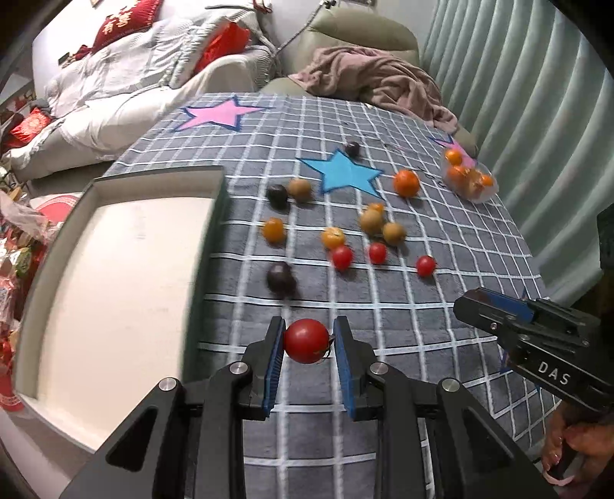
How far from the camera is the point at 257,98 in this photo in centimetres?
48.6

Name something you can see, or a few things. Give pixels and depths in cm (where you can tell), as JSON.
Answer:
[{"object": "red tomato", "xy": [306, 341], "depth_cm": 10.5}, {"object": "empty green-rimmed tray", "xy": [216, 214], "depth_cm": 21.5}, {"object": "pink blanket", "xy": [376, 83], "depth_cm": 74.3}, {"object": "curtain", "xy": [537, 96]}]

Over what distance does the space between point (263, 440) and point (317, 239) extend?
187 mm

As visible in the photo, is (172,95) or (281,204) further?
(172,95)

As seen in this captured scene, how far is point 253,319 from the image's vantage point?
180 mm

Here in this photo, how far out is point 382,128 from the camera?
1.473 feet

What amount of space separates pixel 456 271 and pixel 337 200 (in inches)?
6.58

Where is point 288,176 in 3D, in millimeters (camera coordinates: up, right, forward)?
(111, -28, 291)

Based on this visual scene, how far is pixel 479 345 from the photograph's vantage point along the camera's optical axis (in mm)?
187

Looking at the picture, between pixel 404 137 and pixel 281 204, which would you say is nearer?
pixel 281 204

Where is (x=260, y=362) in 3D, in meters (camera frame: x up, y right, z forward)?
(-0.038, -0.019, 0.082)

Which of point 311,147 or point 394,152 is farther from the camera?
point 394,152

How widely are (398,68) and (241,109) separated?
2.475 feet

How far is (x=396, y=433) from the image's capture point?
0.160ft

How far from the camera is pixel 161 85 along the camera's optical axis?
816 millimetres

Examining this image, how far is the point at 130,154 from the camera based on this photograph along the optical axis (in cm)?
29.4

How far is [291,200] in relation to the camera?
265 mm

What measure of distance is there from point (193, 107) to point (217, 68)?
1.435ft
